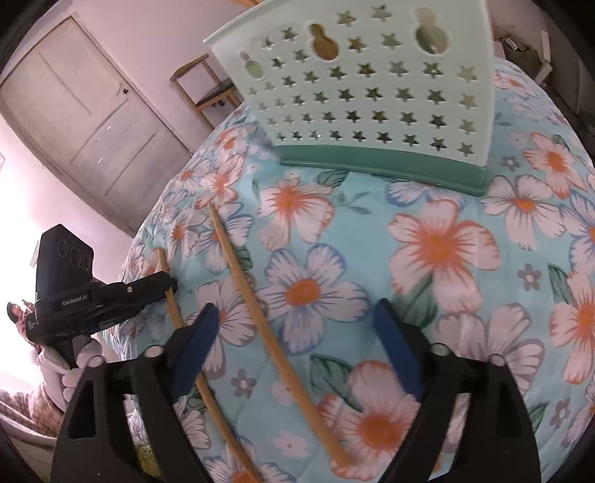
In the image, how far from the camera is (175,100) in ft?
4.014

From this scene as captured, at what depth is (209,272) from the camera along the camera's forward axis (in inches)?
6.75

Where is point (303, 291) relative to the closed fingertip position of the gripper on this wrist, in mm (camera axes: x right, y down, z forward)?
(4, -10, 2)

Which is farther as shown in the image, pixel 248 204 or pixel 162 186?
pixel 162 186

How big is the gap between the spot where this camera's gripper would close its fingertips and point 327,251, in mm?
39

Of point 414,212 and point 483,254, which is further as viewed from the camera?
point 414,212

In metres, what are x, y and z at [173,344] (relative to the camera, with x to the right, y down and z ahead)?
(-0.048, 0.039, 0.075)

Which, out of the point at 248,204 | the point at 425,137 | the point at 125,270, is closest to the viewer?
the point at 425,137

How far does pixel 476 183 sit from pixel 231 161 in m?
0.237

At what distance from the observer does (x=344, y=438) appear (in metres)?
0.079

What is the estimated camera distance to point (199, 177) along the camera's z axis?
25.3 centimetres

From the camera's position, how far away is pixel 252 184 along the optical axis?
0.195 m

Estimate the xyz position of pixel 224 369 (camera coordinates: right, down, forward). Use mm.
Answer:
(-44, 78, 124)

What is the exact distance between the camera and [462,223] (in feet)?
0.353

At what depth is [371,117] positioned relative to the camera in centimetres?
12.3

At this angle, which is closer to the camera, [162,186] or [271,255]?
[271,255]

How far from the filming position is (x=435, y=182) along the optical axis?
0.127 metres

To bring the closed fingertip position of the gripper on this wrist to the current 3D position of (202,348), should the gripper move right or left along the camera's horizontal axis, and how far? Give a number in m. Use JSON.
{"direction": "left", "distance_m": 0.042}

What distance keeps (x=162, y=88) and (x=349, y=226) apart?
175.6cm

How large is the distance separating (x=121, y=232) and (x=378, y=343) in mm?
1661

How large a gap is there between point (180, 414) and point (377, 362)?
14.1 cm

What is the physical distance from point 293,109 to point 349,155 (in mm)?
55

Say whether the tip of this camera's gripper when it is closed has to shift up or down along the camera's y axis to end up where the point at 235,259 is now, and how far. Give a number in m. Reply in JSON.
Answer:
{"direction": "up", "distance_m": 0.026}

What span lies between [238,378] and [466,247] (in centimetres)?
15.2

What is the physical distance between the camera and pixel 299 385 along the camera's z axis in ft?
0.334

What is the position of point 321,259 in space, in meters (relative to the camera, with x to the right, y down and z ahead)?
(0.016, 0.008, 0.136)

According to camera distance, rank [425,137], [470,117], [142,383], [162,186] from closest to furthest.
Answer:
1. [142,383]
2. [470,117]
3. [425,137]
4. [162,186]
